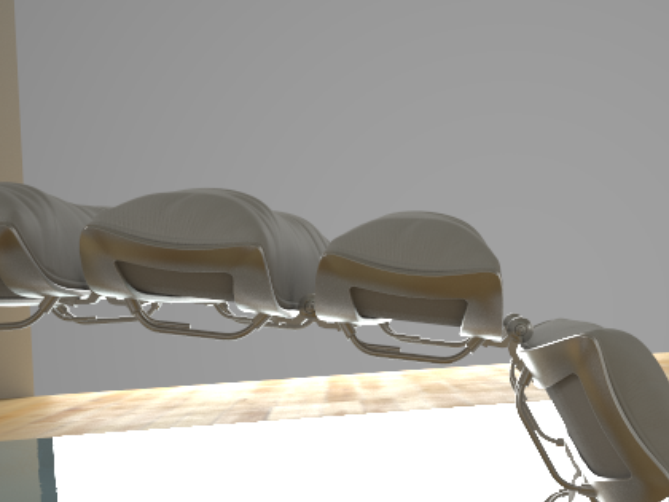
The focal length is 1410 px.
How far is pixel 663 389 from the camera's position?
37.4 inches

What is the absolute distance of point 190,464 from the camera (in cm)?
320

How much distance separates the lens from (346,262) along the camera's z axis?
94cm

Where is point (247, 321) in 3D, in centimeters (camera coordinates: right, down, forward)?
(-8, 7, 139)

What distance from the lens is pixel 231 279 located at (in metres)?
0.98

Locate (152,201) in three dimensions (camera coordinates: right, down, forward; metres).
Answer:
(-0.12, -0.03, 0.98)

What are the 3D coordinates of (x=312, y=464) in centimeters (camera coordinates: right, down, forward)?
(-4, 45, 301)

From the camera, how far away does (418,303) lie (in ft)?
3.17

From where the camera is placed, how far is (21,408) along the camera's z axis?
5933mm

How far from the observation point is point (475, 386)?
5281 millimetres

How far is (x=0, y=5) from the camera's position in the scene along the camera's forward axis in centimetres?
698

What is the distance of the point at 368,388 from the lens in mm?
5667

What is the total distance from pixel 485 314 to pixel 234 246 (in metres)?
0.17

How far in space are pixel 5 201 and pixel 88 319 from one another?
16.3 inches
